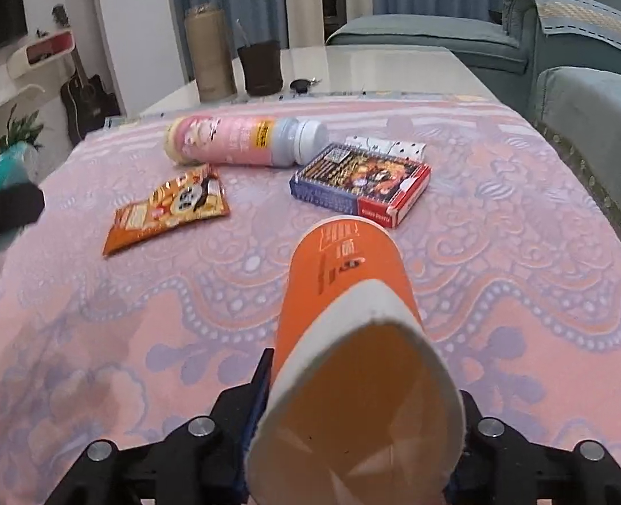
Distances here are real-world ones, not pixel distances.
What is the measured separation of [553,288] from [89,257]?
0.34 m

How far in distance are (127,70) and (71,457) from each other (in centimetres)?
233.3

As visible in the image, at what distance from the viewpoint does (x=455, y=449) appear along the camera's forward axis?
0.06 m

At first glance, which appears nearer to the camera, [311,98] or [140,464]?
[140,464]

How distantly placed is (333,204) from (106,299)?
0.18 metres

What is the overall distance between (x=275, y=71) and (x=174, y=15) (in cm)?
191.0

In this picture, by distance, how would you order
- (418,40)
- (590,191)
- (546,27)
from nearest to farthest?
(590,191) < (546,27) < (418,40)

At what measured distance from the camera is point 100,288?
22.6cm

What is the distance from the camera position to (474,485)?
5.8 cm

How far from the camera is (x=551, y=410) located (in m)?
0.12

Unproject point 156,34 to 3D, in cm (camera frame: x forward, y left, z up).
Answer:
(175.5, 99.8, 136.7)

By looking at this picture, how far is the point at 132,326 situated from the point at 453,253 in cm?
20.0

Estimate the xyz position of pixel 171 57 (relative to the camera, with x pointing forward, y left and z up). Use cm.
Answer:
(189.3, 91.8, 125.0)

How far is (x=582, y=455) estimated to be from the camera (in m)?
0.05

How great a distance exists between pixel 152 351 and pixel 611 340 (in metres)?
0.25

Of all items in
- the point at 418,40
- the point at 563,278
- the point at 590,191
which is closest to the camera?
the point at 563,278

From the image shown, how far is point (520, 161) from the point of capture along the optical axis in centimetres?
28.4

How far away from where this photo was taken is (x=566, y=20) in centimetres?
68.2

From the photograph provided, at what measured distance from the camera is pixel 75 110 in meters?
1.70

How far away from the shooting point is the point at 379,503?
0.07m

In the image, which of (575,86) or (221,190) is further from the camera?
(575,86)

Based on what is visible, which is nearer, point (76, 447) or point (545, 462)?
point (545, 462)

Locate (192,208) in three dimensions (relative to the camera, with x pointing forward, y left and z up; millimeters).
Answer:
(275, 96, 37)
